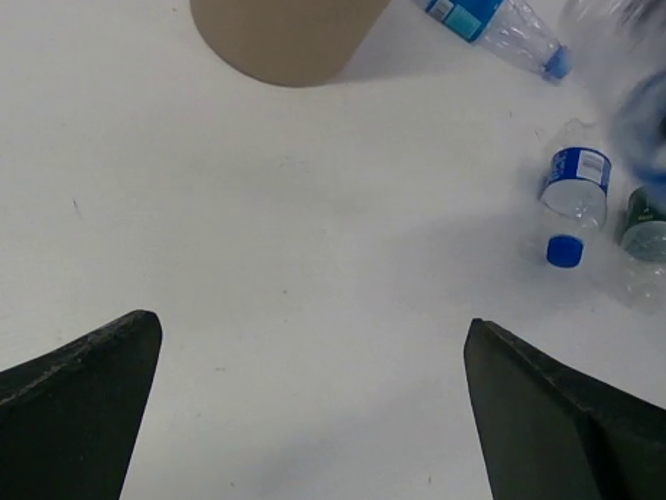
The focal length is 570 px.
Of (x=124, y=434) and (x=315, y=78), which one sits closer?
(x=124, y=434)

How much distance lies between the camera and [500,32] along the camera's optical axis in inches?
24.69

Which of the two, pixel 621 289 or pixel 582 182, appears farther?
pixel 621 289

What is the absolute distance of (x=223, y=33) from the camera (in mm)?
468

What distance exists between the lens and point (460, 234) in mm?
518

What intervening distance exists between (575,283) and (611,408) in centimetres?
50.1

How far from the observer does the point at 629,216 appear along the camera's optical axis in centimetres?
57.6

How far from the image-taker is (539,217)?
0.563 meters

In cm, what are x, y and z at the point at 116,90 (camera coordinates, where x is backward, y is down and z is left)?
(-44.7, -12.5, 17.0)

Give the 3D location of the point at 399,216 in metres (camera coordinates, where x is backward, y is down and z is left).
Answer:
(-0.502, -0.030, -0.058)

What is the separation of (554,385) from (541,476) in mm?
16

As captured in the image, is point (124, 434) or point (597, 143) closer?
point (124, 434)

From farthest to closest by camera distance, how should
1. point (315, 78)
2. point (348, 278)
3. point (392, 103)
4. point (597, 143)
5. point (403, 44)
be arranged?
point (597, 143)
point (403, 44)
point (392, 103)
point (315, 78)
point (348, 278)

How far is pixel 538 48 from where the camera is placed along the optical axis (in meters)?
0.633

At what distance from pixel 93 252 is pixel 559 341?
40.1cm

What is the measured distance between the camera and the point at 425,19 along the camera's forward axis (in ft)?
2.010

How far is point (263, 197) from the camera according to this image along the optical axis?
1.506ft

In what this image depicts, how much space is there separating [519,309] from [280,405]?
23.9 cm

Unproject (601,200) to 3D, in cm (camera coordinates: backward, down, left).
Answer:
(-53.3, -4.7, -25.3)

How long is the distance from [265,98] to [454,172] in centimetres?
19.0

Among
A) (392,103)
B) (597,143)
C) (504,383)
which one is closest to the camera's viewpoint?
(504,383)

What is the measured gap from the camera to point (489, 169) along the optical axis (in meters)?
0.562

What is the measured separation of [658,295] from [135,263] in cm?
51.1
